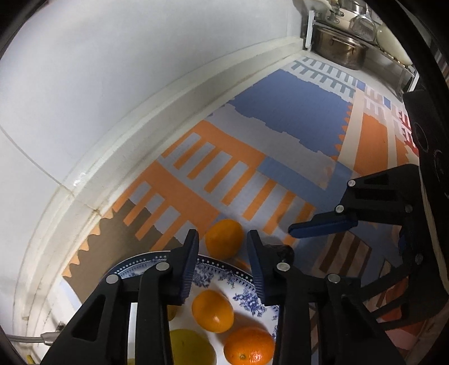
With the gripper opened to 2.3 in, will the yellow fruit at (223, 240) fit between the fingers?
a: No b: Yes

b

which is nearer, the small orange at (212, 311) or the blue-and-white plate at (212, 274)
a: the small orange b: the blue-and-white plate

a

